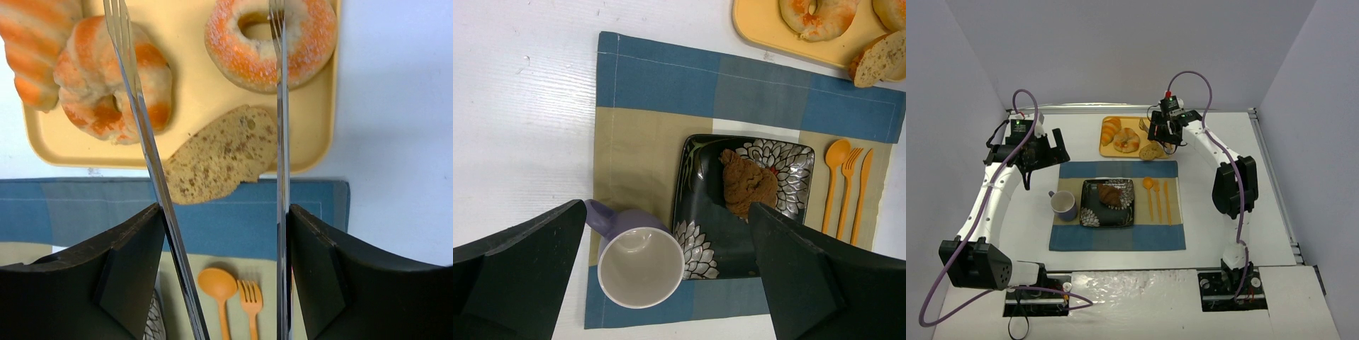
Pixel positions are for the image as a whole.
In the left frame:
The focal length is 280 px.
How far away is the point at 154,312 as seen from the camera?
0.970 feet

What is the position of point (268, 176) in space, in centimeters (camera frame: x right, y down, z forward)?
(4.1, 0.7, 25.5)

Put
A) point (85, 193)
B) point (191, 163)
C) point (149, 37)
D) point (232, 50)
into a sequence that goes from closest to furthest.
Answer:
point (232, 50), point (191, 163), point (149, 37), point (85, 193)

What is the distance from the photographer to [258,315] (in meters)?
0.287

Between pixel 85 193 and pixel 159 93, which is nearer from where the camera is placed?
pixel 159 93

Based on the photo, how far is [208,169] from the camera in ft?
0.754

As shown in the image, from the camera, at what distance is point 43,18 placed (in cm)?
23.0

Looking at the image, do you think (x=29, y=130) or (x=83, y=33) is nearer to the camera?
(x=83, y=33)

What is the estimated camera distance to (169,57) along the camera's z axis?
9.92 inches

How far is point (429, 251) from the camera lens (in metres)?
0.237

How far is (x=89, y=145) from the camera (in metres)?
0.290

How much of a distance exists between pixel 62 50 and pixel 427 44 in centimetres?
29.8

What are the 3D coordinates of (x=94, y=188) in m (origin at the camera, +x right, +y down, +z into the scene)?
(-0.140, 0.022, 0.301)

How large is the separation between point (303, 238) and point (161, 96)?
17.6cm

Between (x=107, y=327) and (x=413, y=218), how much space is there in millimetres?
249

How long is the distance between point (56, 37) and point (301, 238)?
0.257 meters

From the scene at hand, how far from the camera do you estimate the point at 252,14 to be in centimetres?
20.4
